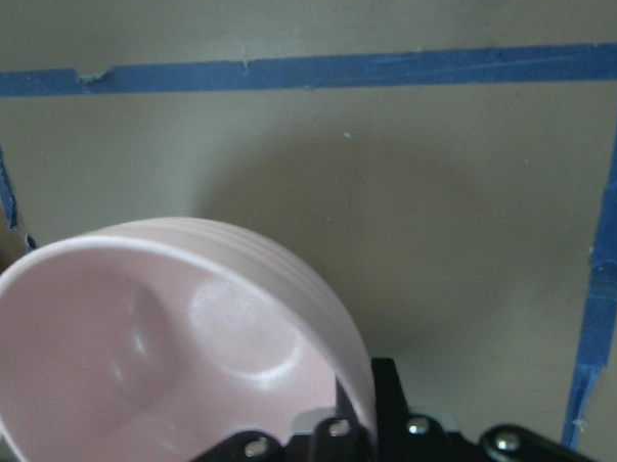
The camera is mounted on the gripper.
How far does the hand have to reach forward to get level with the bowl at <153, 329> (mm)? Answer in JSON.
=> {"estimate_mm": 24}
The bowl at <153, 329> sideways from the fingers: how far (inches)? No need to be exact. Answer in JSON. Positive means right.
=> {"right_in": -3}
